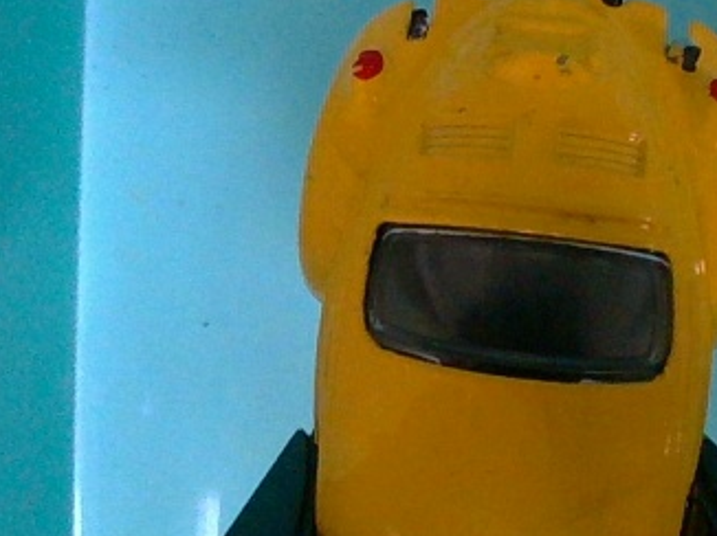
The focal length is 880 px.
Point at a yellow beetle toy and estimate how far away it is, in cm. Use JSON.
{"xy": [522, 354], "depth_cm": 7.4}
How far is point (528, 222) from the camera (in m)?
0.075
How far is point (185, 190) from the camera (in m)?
0.170
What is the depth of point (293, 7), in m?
0.167
